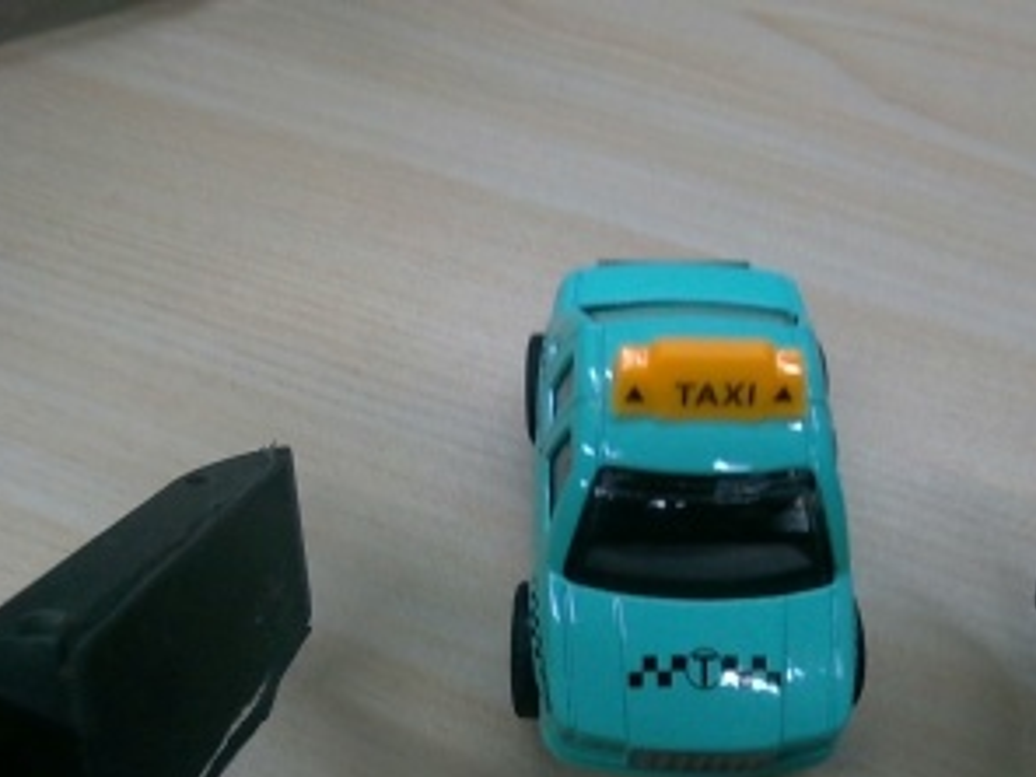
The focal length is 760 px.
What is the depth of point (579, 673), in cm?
7.8
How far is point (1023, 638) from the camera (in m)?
0.104
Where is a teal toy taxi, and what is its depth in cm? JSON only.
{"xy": [684, 607], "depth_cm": 8.0}
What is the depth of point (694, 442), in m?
0.078
